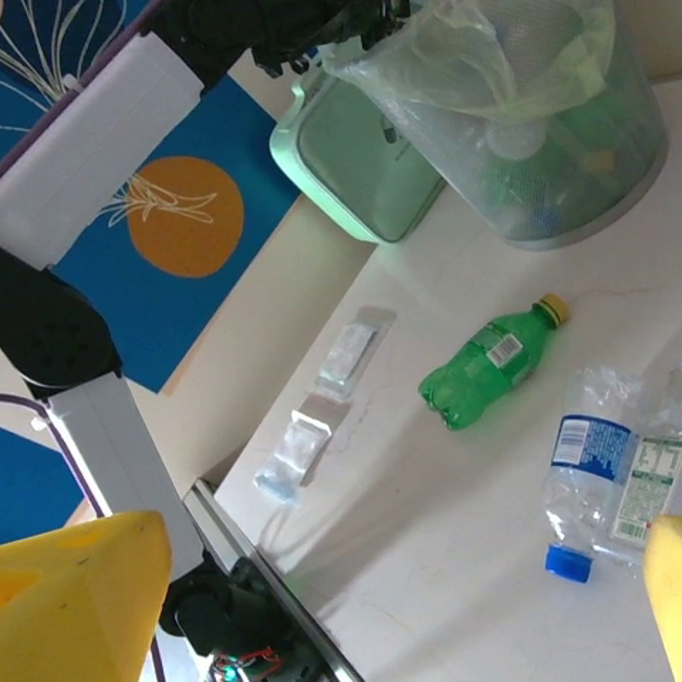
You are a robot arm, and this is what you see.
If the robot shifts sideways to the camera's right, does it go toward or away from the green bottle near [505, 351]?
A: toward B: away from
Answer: A: toward
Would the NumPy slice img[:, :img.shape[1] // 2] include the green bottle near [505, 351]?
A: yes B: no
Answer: B: no
